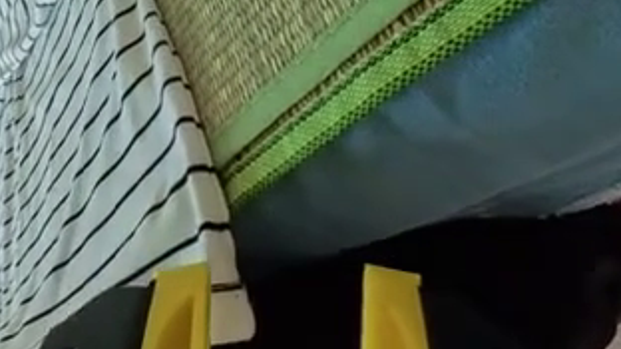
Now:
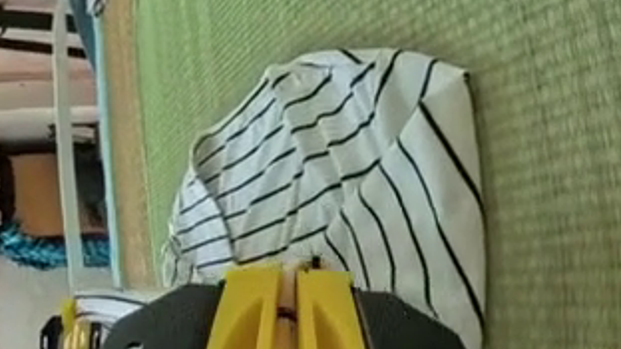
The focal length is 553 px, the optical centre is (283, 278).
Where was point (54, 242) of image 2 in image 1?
out of view
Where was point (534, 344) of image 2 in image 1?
out of view
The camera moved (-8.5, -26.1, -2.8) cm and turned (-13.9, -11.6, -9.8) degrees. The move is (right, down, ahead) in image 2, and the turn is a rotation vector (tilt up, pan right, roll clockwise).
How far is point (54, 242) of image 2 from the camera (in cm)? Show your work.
Same point in image 1: out of view, so can't triangulate
Depth by eye ≈ 223.0 cm
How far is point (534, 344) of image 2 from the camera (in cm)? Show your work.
Same point in image 1: out of view, so can't triangulate
Depth by eye ≈ 21.0 cm
